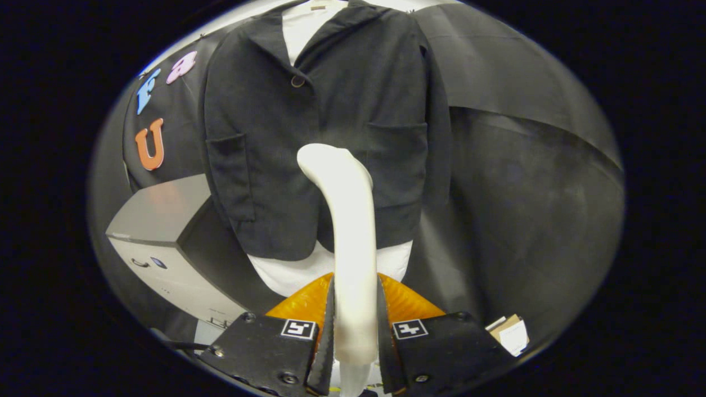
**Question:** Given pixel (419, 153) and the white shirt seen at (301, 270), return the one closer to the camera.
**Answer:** Looking at pixel (419, 153) and the white shirt seen at (301, 270), what sits nearer the lens is pixel (419, 153).

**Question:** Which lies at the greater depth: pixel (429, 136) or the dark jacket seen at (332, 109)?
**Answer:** When pixel (429, 136) and the dark jacket seen at (332, 109) are compared by camera distance, the farther is pixel (429, 136).

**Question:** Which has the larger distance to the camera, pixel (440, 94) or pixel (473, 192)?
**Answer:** Looking at pixel (440, 94) and pixel (473, 192), the one further back is pixel (473, 192).

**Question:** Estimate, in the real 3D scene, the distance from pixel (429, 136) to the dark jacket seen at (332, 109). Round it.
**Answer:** A straight line from pixel (429, 136) to the dark jacket seen at (332, 109) would be 17cm long.

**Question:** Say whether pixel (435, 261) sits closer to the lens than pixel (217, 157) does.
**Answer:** No.

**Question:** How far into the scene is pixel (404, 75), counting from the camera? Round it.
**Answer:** Pixel (404, 75) has a depth from the camera of 20cm.

